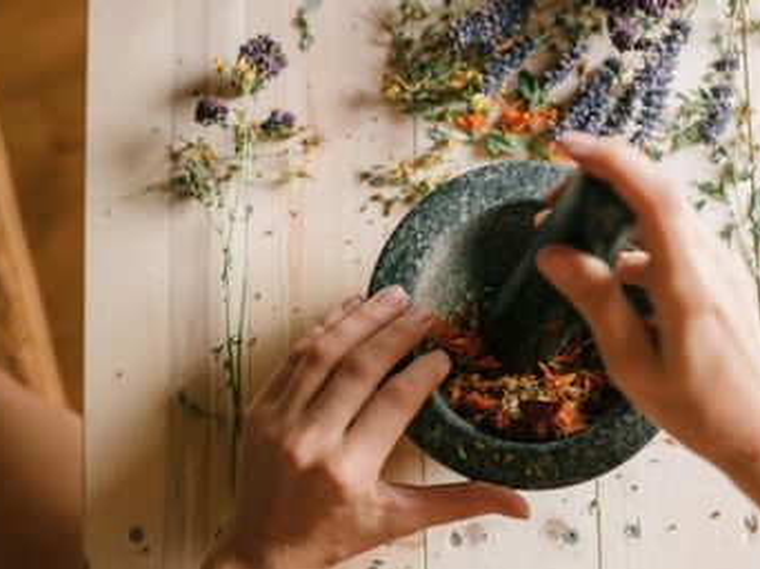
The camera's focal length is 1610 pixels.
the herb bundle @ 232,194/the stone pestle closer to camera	the stone pestle
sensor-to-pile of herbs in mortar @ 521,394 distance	81cm
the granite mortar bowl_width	16cm
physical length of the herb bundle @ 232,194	23cm
